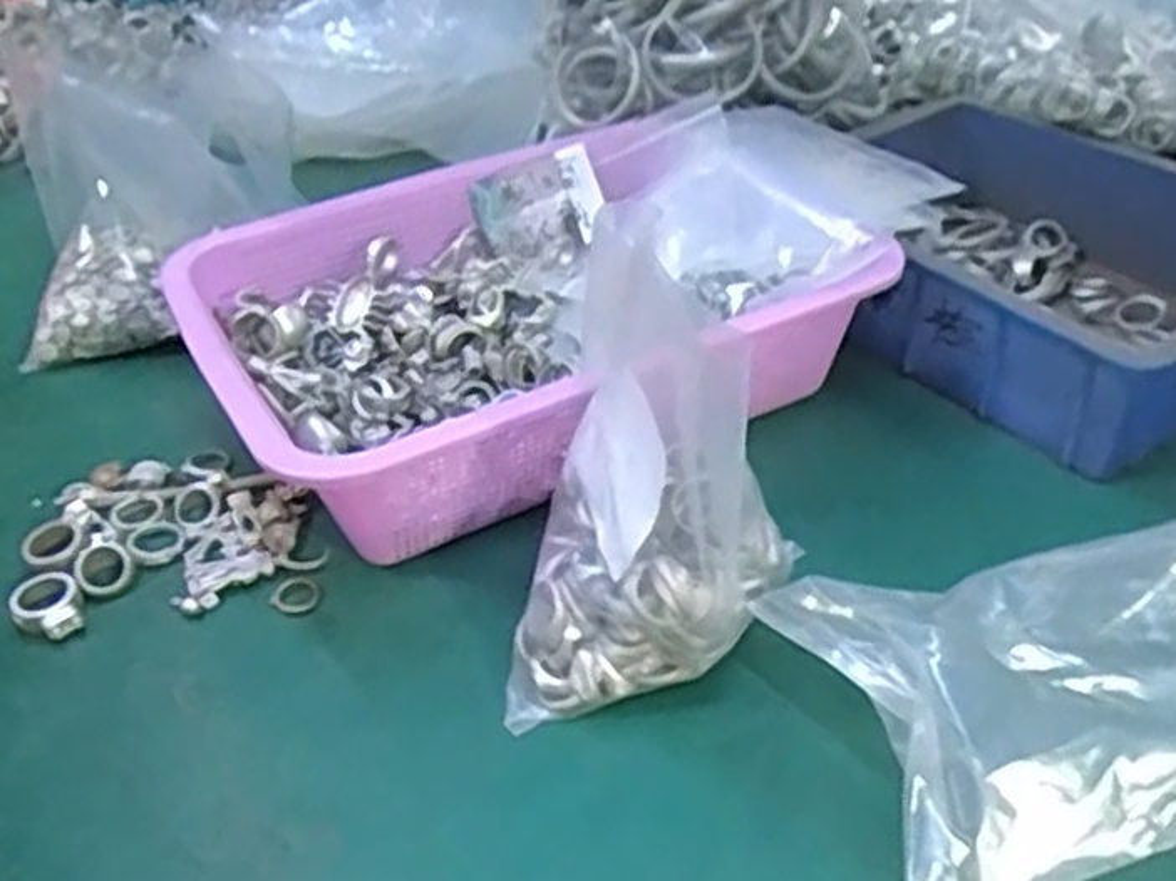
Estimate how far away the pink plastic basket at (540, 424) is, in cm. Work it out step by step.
Edge pixels: (282, 476), (886, 237)
Actual span ≈ 31.9 cm
Apparent span = sqrt((886 - 282)^2 + (476 - 237)^2) = 650 px
Focal length ≈ 1120 px
Depth = focal length * actual span / apparent span = 1120 * 31.9 / 650 = 55.0 cm
